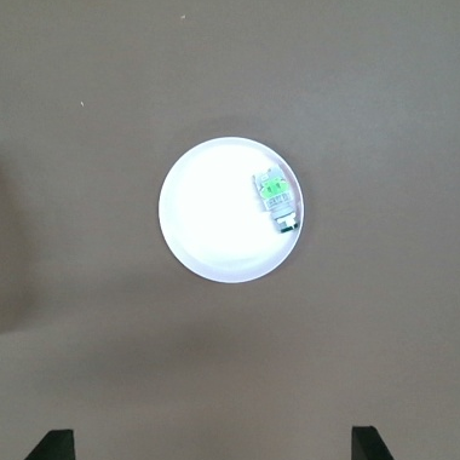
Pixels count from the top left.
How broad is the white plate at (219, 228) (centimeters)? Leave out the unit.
18.5

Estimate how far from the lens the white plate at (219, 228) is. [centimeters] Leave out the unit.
61.2

